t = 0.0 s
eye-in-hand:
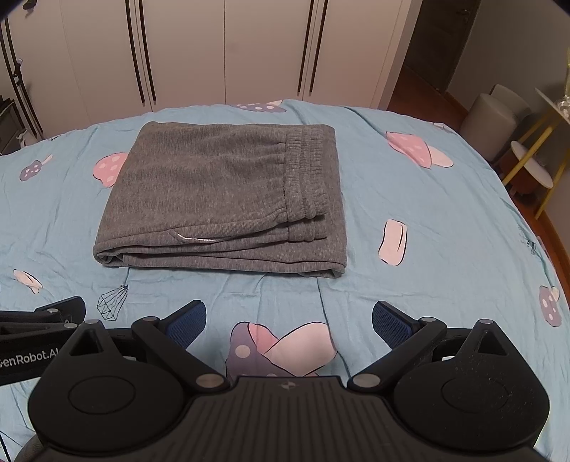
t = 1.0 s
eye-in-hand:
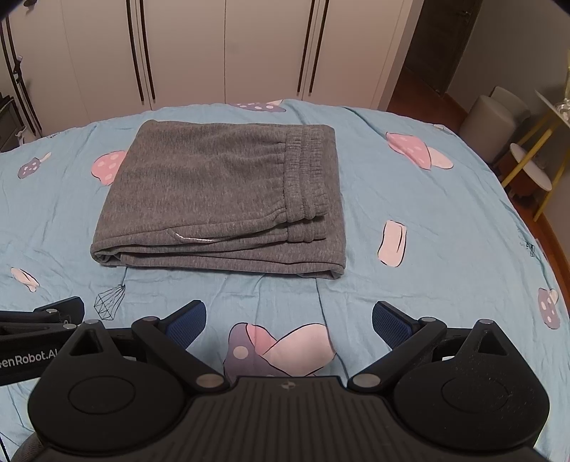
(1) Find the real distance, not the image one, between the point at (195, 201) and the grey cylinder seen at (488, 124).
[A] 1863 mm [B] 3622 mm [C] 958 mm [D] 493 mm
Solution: A
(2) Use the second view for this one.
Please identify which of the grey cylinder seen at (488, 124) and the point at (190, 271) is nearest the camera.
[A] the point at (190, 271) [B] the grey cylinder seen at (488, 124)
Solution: A
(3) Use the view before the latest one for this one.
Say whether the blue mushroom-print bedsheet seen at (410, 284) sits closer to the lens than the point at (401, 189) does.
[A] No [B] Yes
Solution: B
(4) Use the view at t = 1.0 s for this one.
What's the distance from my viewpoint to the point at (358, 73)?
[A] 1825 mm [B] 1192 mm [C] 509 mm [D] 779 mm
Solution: B
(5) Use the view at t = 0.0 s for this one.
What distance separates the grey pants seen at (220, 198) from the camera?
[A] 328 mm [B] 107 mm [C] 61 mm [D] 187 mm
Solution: A
